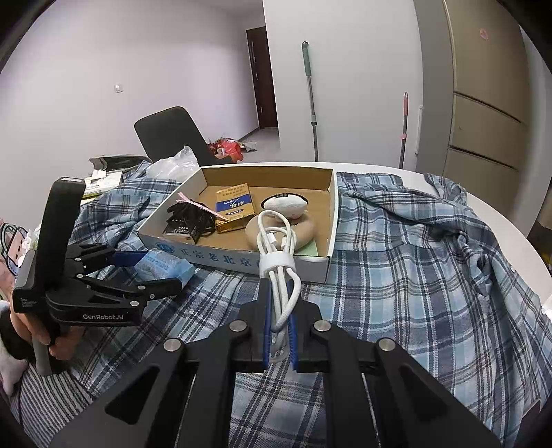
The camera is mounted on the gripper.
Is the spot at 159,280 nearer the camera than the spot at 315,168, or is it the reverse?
The spot at 159,280.
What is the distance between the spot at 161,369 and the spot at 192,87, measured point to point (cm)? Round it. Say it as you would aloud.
Two hundred eighty-four centimetres.
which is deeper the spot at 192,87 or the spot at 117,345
The spot at 192,87.
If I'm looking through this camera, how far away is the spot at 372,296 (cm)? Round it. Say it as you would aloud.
Eighteen centimetres.
